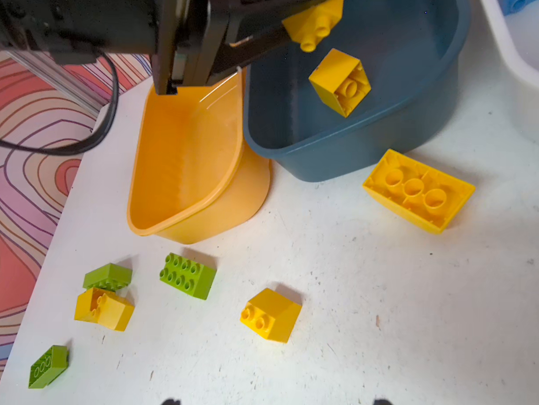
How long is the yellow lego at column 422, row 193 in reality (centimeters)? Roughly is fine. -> 6 cm
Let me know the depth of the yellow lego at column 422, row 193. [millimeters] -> 195 mm
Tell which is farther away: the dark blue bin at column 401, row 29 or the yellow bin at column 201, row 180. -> the yellow bin
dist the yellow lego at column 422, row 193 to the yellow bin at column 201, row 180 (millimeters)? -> 265 mm
